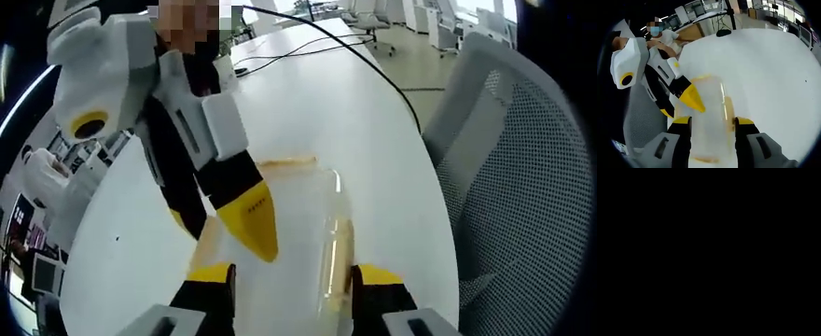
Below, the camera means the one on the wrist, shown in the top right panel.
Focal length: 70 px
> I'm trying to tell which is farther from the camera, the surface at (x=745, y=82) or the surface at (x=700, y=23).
The surface at (x=700, y=23)
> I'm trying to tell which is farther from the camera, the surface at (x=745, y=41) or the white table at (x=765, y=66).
The surface at (x=745, y=41)
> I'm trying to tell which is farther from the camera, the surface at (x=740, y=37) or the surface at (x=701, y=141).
The surface at (x=740, y=37)
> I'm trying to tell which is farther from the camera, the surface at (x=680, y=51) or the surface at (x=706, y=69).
The surface at (x=680, y=51)
